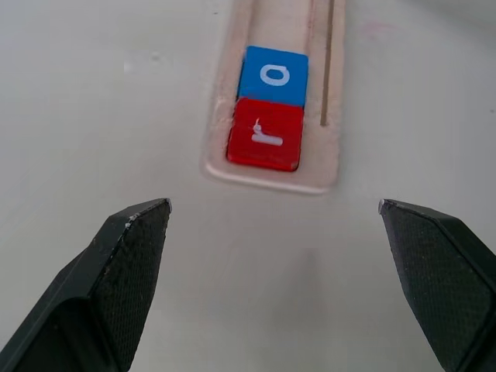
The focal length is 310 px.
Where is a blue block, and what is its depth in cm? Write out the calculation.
Pixel: (274, 75)
Endpoints: (243, 71), (307, 81)
Size in the image = sqrt((307 - 243)**2 + (81 - 71)**2) = 65 px
Real size ~ 3.1 cm
Distance = focal length * real size / size in the image = 310 * 3.1 / 65 = 14.8 cm
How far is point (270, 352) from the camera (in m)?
0.109
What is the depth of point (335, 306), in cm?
11.6
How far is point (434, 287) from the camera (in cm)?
7.4
